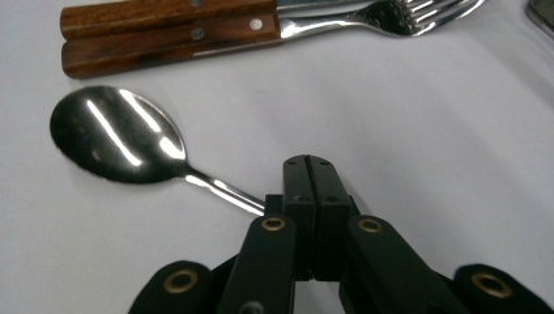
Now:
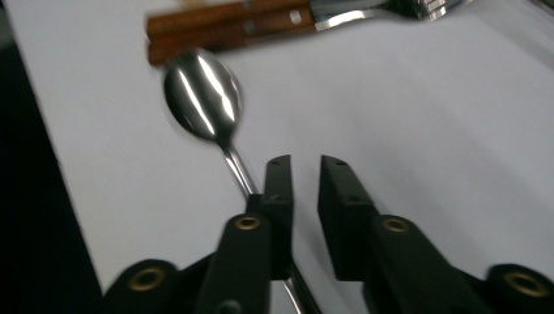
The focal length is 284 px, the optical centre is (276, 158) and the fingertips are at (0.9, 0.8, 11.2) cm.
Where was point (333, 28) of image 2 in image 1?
[302, 38]
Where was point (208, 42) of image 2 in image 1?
[144, 51]
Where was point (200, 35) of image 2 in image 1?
[133, 41]
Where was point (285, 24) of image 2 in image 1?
[243, 31]
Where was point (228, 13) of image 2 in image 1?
[169, 11]
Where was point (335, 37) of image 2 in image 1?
[304, 49]
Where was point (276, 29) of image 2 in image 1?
[231, 37]
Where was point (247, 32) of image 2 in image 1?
[194, 38]
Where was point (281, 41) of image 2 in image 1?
[238, 53]
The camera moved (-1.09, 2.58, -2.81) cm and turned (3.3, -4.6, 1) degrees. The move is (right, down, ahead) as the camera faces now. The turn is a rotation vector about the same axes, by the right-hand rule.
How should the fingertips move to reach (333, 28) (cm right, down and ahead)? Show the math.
In image 1: (302, 38)
Lens distortion: small
Without the rotation = (302, 38) rotated by (-3.3, 4.6, -1) degrees = (322, 55)
Shift in y = 55 - 28 = 27 px
Pixels from centre = 55 - 158 = -103 px
Depth = (focal length * move down - pixels from centre * move ahead) / shift = (284 * 2.58 - (-103) * (-2.81)) / 27 = (732.72 - 289.43) / 27 = 443.29 / 27 = 16.4 cm
Right of the camera = (x - centre x) * depth / focal length = (333 - 276) * 16.4 / 284 = 3.3 cm
Down from the camera = (y - centre y) * depth / focal length = (28 - 158) * 16.4 / 284 = -7.5 cm
From the fingertips = (right, down, depth) - fingertips = (3.3, -7.5, 16.4) - (0.9, 0.8, 11.2) = (2.4, -8.3, 5.2) cm
Is that point where the fingertips would close? no
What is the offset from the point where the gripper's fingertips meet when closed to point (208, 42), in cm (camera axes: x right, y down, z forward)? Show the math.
In image 1: (144, 51)
Lens distortion: small
Without the rotation = (144, 51) rotated by (-3.3, 4.6, -1) degrees = (171, 74)
Shift in x = 171 - 208 = -37 px
Pixels from centre = 171 - 276 = -105 px
Depth = (focal length * move right - pixels from centre * move ahead) / shift = (284 * (-1.09) - (-105) * (-2.81)) / (-37) = (-309.56 - 295.05) / (-37) = -604.61 / (-37) = 16.3 cm
Right of the camera = (x - centre x) * depth / focal length = (208 - 276) * 16.3 / 284 = -3.9 cm
Down from the camera = (y - centre y) * depth / focal length = (42 - 158) * 16.3 / 284 = -6.7 cm
From the fingertips = (right, down, depth) - fingertips = (-3.9, -6.7, 16.3) - (0.9, 0.8, 11.2) = (-4.8, -7.5, 5.1) cm
Is that point where the fingertips would close? no
